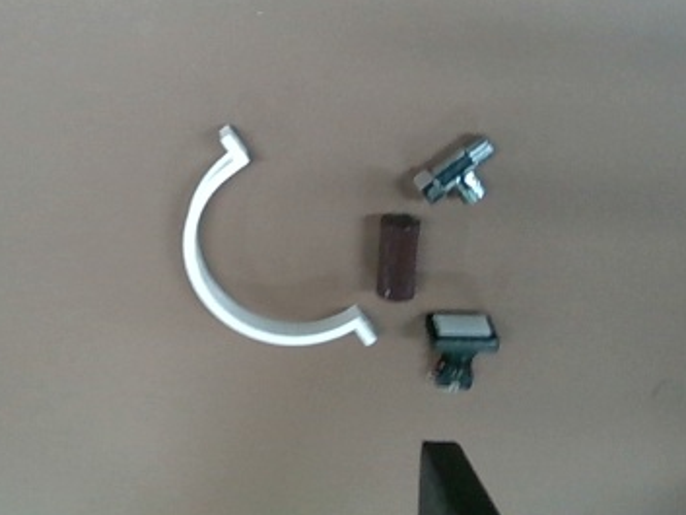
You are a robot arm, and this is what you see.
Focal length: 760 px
I need the depth offset of pixel (379, 436) relative to pixel (523, 59), please. Reply in plain English.
Answer: 115 mm.
Pixel (580, 205) is less than 1300 mm from camera, true?
Answer: Yes
What's the depth of pixel (595, 409) in this frame? Reply in plain English.
Answer: Looks like 662 mm.
Estimate how far from the lens pixel (284, 220) is. Reply in plain English.
Answer: Its depth is about 570 mm.
How distant is pixel (407, 280) from pixel (595, 409)? Reply in plain English.
Answer: Somewhere around 211 mm.
